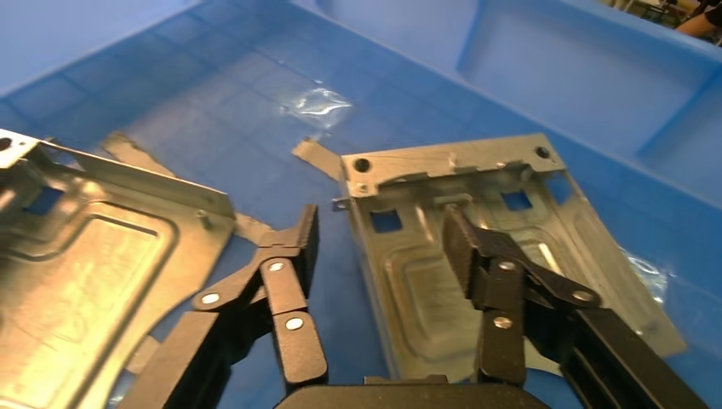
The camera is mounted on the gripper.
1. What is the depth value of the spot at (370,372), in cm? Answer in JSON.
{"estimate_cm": 18}
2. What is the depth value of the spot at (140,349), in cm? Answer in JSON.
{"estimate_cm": 17}
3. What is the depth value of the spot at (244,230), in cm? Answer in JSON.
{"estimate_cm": 21}
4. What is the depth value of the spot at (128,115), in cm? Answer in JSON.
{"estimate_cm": 25}
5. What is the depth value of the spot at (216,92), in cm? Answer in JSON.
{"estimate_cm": 27}
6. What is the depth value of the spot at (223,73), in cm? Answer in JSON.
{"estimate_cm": 28}
